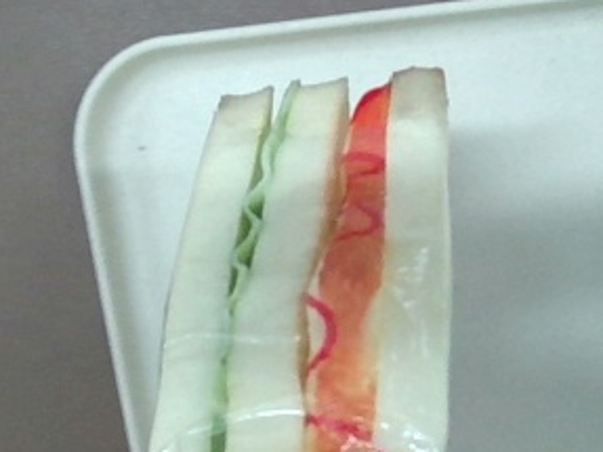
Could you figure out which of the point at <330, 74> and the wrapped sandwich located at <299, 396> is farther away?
point at <330, 74>
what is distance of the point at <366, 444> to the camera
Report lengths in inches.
4.5
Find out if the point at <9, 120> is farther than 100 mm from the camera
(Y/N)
Y
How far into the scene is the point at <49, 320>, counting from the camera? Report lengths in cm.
28.9
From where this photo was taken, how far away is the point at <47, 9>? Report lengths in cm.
27.4
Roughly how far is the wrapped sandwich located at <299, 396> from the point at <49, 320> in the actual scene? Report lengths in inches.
7.5
